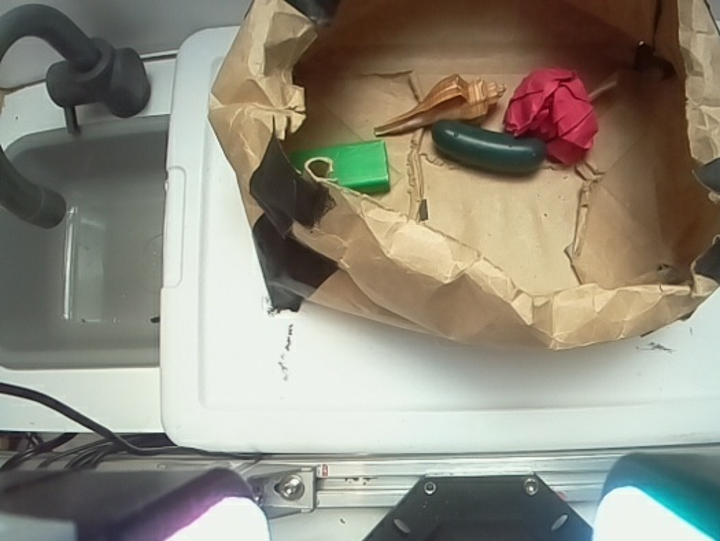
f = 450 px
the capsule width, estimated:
2.5 centimetres
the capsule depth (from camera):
28.3 centimetres
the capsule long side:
7.2 centimetres
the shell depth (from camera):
28.4 centimetres
